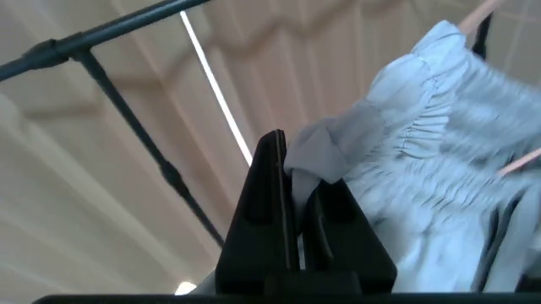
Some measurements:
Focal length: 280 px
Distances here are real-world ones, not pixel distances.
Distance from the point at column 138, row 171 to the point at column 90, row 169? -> 107 mm.
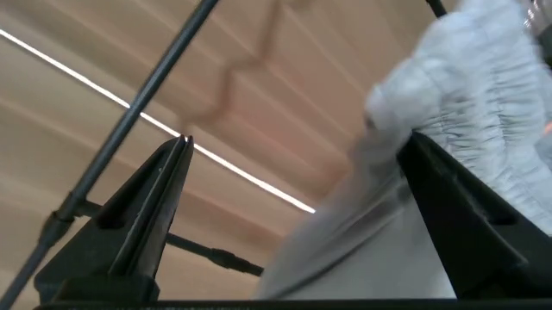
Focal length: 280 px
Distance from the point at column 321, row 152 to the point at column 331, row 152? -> 27 mm.
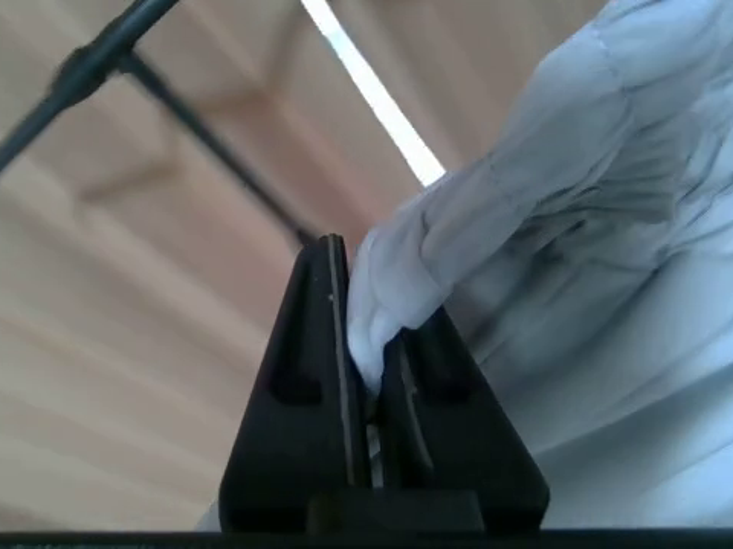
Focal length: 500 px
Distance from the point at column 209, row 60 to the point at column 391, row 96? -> 220 mm.
